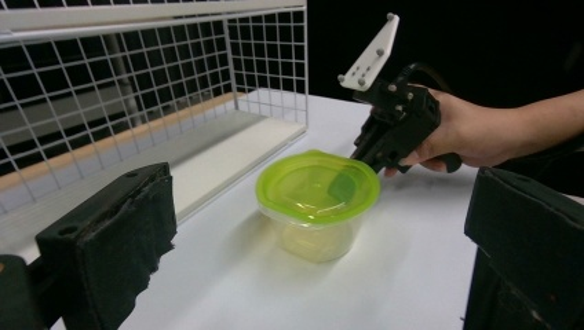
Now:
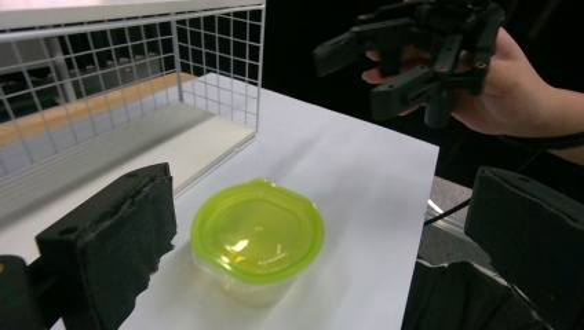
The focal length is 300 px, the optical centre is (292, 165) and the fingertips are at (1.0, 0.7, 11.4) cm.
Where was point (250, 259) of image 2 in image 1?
[310, 208]
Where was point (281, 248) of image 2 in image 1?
[339, 199]
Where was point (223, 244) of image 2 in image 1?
[285, 198]
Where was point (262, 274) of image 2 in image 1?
[323, 216]
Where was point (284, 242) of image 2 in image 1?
[341, 194]
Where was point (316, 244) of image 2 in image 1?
[372, 192]
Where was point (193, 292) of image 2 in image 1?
[257, 254]
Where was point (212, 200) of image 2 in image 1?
[273, 167]
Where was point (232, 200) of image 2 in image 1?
[290, 167]
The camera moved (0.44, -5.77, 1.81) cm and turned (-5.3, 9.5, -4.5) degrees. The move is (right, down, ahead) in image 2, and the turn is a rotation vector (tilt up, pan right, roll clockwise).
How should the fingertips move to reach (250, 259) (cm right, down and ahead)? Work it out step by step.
Match in image 1: (310, 208)
Lens distortion: small
Corrected for the turn = (310, 208) rotated by (5.3, -9.5, 4.5) degrees = (258, 179)
Disparity in y = 179 − 259 = -80 px
Pixels from centre = 179 − 165 = 14 px
Depth = (focal length × move down − pixels from centre × move ahead) / disparity = (300 × (-5.77) − 14 × 1.81) / (-80) = (-1731 − 25.34) / (-80) = -1756.34 / (-80) = 22.0 cm
Right of the camera = (x − centre x) × depth / focal length = (250 − 292) × 22.0 / 300 = -3.1 cm
Down from the camera = (y − centre y) × depth / focal length = (259 − 165) × 22.0 / 300 = 6.9 cm
From the fingertips = (right, down, depth) − fingertips = (-3.1, 6.9, 22.0) − (1.0, 0.7, 11.4) = (-4.1, 6.2, 10.6) cm
Is that point where the fingertips would close? no
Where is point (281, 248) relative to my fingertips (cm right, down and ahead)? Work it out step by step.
Match in image 1: (339, 199)
Lens distortion: small
Corrected for the turn = (339, 199) rotated by (5.3, -9.5, 4.5) degrees = (287, 172)
Disparity in y = 172 − 248 = -76 px
Pixels from centre = 172 − 165 = 7 px
Depth = (focal length × move down − pixels from centre × move ahead) / disparity = (300 × (-5.77) − 7 × 1.81) / (-76) = (-1731 − 12.67) / (-76) = -1743.67 / (-76) = 22.9 cm
Right of the camera = (x − centre x) × depth / focal length = (281 − 292) × 22.9 / 300 = -0.8 cm
Down from the camera = (y − centre y) × depth / focal length = (248 − 165) × 22.9 / 300 = 6.3 cm
From the fingertips = (right, down, depth) − fingertips = (-0.8, 6.3, 22.9) − (1.0, 0.7, 11.4) = (-1.8, 5.6, 11.5) cm
Is that point where the fingertips would close? no
